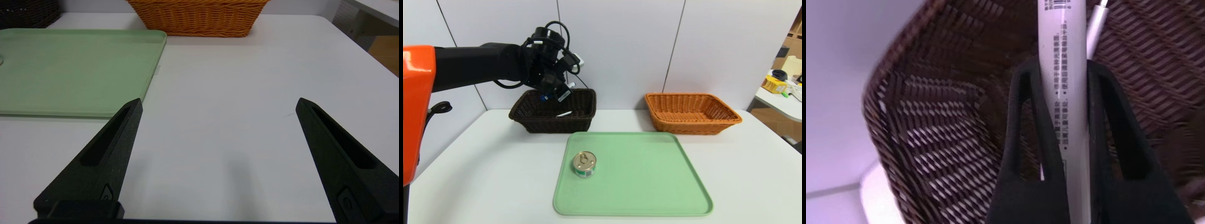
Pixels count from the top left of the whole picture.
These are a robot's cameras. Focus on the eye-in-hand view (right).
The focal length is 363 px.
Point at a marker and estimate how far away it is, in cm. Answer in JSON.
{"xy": [1062, 19], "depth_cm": 11.3}
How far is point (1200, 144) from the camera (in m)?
0.20
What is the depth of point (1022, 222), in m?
0.07
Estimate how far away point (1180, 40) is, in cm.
24.6
